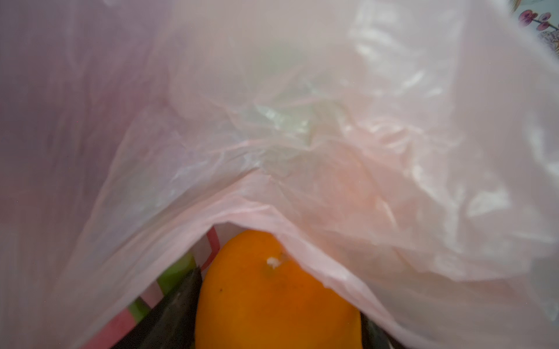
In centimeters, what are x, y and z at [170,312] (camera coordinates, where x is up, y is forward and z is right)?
(-4.7, 7.0, -3.8)

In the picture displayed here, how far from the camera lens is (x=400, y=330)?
0.204 feet

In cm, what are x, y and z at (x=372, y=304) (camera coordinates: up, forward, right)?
(-5.0, 7.8, 3.8)

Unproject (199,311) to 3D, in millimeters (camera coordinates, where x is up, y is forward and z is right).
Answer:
(-54, 79, -31)

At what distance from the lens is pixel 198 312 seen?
0.08 metres

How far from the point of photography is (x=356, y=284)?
8.2cm

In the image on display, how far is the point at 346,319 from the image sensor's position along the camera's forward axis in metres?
0.07

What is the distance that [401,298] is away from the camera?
13.2 cm

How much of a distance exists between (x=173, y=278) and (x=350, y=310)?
8.0cm

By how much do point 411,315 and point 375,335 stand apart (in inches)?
3.57

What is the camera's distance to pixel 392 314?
70 millimetres

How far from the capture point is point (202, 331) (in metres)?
0.07

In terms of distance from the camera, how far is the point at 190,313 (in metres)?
0.08

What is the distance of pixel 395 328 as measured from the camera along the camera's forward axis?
2.53 inches
